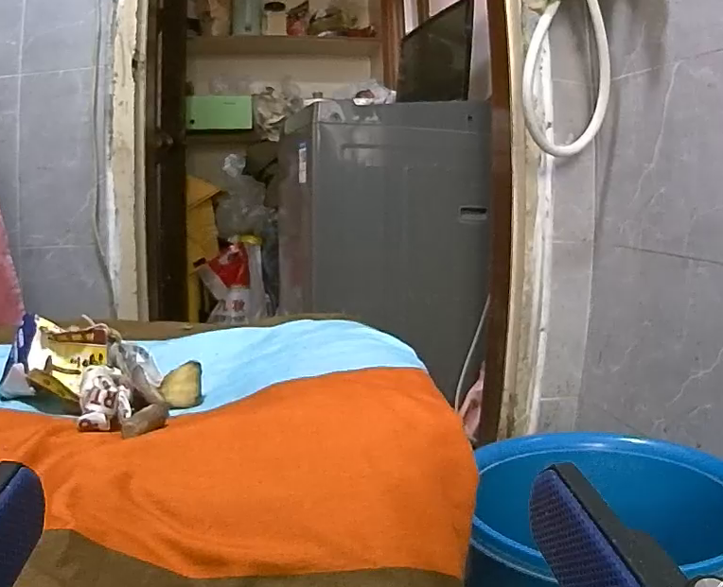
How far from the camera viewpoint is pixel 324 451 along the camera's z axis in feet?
0.918

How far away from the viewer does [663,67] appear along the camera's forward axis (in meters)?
0.784

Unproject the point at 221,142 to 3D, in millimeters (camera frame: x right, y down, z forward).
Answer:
(-487, -541, 1980)

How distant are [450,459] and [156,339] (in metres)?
0.302

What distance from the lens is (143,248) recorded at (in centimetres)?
93.1

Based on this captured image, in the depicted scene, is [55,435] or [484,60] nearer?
[55,435]

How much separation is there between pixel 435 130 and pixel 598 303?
584mm

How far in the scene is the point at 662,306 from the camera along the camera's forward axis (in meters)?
0.841

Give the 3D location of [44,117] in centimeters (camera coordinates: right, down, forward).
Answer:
(-51.3, -29.5, 82.5)

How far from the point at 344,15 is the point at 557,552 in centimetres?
238.6

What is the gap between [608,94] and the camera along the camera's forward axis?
0.892m

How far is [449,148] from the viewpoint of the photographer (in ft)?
4.493

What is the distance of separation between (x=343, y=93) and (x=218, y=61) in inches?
20.02

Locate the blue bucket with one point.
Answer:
[619,519]

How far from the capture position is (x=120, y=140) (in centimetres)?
86.8

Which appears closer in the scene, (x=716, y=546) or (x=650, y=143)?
(x=716, y=546)

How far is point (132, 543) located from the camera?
210mm
